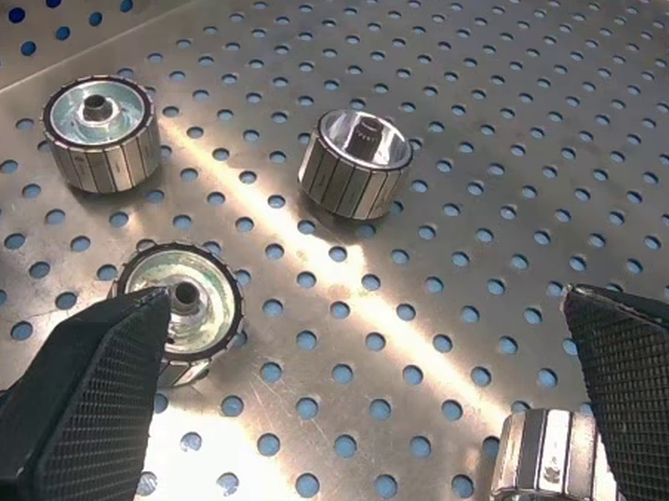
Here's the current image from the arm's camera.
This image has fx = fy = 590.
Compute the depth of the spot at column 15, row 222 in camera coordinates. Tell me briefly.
Around 19.8 cm.
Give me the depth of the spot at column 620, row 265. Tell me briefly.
Somewhere near 23.1 cm.
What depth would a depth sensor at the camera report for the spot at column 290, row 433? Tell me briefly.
Its depth is about 17.6 cm.
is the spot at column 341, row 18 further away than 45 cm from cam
no
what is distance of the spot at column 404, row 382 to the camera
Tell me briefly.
Maybe 19.1 cm.
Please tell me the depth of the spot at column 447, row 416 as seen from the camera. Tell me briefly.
Close to 18.9 cm.
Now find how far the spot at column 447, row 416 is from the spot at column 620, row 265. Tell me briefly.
I get 9.7 cm.
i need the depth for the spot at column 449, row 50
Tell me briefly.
Somewhere near 28.9 cm.
